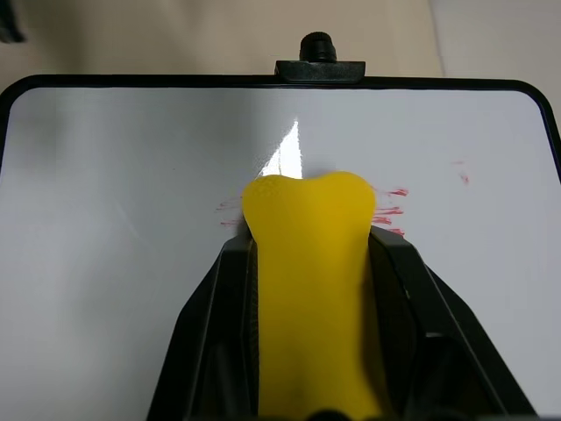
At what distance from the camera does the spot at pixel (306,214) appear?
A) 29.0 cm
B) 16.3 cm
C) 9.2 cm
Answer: C) 9.2 cm
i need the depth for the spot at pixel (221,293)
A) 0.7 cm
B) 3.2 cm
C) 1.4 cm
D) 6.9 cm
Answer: D) 6.9 cm
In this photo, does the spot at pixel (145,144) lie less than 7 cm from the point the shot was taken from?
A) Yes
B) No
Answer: B) No
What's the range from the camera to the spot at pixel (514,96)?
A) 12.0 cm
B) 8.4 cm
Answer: A) 12.0 cm
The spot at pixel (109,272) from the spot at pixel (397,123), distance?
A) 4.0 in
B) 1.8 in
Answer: A) 4.0 in
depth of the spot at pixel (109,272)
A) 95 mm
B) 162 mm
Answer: A) 95 mm
